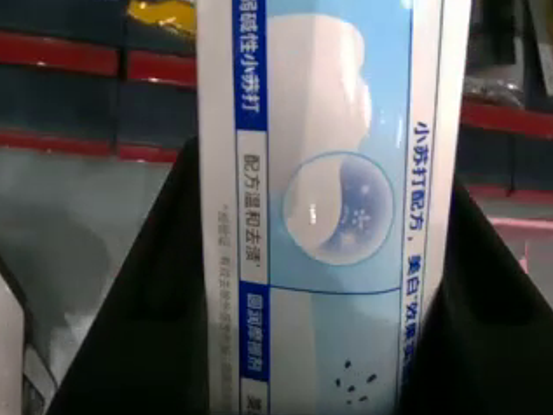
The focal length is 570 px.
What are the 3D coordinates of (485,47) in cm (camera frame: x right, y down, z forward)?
(27.7, -21.3, 76.5)

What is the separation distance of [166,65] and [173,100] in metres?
0.395

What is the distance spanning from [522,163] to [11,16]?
1.081 m

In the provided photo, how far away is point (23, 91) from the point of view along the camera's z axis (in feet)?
3.393

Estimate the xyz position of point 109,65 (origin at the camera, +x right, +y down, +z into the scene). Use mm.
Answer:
(-209, -175, 693)

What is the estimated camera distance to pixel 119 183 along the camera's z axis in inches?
45.26

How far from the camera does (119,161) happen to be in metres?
1.147

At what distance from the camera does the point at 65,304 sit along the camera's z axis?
44.93 inches

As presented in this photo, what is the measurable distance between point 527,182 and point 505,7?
0.614m

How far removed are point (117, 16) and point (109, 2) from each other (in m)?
0.019

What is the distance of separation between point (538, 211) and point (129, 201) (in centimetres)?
92.1

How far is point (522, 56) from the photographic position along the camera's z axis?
796mm

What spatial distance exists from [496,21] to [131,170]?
72.6cm

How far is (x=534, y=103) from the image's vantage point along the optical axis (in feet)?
2.704

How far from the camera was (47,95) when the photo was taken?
104.4 cm

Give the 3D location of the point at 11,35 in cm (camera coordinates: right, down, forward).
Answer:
(-31.0, -19.9, 64.4)

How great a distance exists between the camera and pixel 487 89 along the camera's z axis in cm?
79.5

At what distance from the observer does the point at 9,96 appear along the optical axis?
40.54 inches
